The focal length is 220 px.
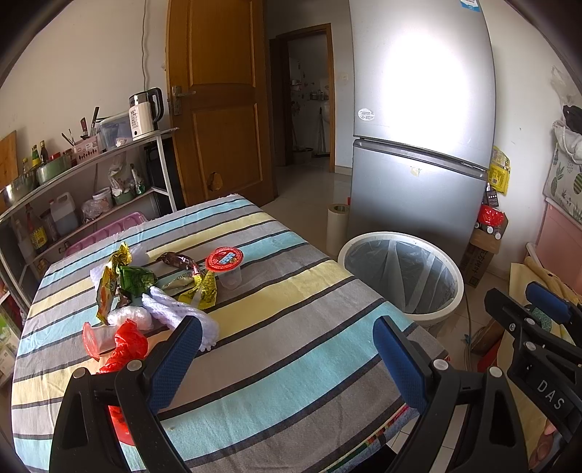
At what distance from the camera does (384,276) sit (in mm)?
487

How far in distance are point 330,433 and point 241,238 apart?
0.32 m

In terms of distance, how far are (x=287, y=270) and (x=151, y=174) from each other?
1.34 m

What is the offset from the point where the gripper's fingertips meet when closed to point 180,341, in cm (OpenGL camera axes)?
(-4.6, -0.2, 4.8)

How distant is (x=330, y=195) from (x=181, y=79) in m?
1.52

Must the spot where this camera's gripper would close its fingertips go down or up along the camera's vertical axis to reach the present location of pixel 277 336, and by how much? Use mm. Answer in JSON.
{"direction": "down", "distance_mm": 48}

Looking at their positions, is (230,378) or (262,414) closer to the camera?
(262,414)

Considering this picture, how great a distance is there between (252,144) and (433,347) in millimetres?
1603

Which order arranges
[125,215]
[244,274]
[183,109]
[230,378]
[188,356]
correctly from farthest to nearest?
1. [125,215]
2. [183,109]
3. [244,274]
4. [230,378]
5. [188,356]

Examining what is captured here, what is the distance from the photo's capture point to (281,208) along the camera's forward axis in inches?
67.60

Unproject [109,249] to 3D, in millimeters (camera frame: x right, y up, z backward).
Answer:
(-392, 11, -374)

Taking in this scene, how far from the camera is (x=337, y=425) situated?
0.447ft

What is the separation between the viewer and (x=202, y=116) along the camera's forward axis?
1.06 m

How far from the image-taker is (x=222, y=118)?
46.32 inches

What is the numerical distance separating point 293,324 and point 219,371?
0.297 feet

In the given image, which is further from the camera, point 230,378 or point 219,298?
point 219,298

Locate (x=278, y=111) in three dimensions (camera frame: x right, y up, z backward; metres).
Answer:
(-0.139, 1.894, -2.517)

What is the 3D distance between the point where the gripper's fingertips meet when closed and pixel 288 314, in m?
0.11

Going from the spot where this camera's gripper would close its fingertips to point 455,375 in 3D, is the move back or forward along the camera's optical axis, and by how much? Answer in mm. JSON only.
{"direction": "back", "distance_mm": 75}

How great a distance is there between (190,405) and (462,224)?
0.80 m

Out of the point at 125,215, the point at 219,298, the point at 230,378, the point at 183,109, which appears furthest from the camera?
the point at 125,215

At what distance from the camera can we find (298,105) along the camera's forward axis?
2848 mm

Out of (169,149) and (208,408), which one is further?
(169,149)

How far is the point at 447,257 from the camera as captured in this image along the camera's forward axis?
14.43 inches

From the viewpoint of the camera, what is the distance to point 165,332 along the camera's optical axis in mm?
216

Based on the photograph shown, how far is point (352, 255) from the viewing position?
43.4 centimetres

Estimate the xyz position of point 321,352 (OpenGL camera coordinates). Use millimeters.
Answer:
(31, -93, -196)
